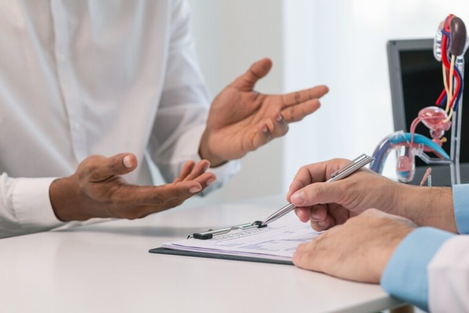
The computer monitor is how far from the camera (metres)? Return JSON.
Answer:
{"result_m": 1.79}
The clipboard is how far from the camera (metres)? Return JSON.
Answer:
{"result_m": 1.15}
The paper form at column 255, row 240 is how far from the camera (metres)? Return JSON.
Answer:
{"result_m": 1.21}
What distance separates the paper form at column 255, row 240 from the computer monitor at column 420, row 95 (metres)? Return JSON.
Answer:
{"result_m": 0.71}
